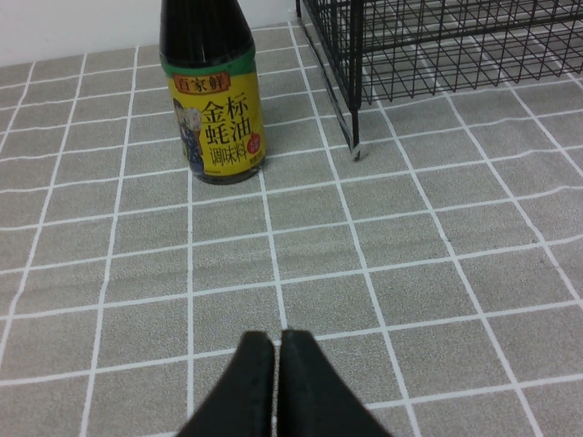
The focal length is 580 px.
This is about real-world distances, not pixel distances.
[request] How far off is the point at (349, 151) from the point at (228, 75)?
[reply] The vector from the point at (228, 75) to the point at (349, 151) has a length of 4 inches.
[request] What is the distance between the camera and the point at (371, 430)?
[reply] The distance between the lens and the point at (371, 430) is 3 inches.
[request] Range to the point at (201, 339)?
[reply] Measured from the camera, the point at (201, 339) is 11 inches away.
